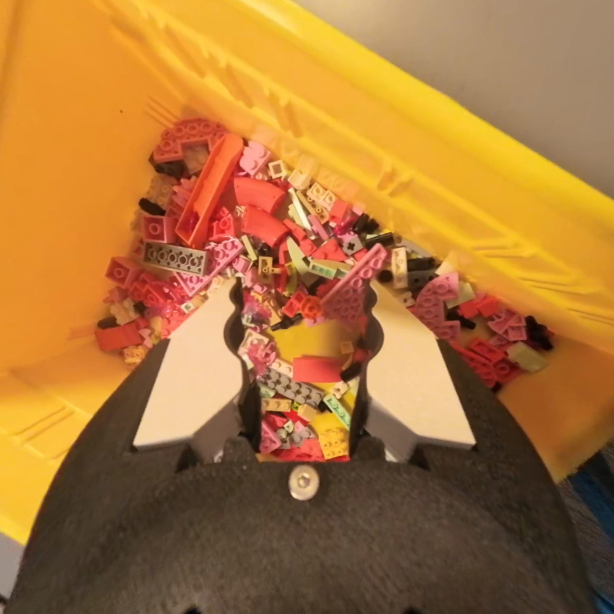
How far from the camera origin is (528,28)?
0.422 feet

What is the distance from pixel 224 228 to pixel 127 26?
87mm

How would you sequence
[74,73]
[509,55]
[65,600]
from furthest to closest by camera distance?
1. [509,55]
2. [74,73]
3. [65,600]

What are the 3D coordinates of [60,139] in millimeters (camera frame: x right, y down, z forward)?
(-111, -76, 116)

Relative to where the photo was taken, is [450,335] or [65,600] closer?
[65,600]

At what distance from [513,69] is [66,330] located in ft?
1.001

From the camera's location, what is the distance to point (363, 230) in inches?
5.91

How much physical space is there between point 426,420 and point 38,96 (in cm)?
18.2

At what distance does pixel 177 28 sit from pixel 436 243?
0.418 ft

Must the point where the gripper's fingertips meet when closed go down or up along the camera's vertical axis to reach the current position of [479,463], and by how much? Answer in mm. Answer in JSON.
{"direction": "down", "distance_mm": 50}

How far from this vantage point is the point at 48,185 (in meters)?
0.122

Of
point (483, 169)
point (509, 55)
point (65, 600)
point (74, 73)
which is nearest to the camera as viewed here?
point (65, 600)

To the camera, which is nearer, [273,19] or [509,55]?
[273,19]

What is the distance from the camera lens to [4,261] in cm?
12.4

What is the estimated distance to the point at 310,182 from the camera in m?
0.151

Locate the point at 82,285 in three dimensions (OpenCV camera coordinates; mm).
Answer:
(-145, -14, 166)

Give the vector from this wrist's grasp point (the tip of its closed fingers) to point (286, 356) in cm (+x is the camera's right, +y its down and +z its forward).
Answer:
(-1.5, 5.0, 3.0)

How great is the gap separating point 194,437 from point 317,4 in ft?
0.691

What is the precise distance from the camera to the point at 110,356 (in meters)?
0.198

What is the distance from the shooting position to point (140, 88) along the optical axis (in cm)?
13.0

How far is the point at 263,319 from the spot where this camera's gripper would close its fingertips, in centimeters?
3.7

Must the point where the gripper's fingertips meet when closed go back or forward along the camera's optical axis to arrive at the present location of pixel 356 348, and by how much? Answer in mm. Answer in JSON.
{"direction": "forward", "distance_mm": 19}

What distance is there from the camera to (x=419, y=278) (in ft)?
0.491

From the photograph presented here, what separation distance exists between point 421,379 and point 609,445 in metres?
1.291

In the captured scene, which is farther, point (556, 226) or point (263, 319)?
point (263, 319)

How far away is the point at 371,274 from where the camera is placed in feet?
0.510

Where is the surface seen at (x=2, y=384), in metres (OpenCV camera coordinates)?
(-0.176, 0.045, 0.149)
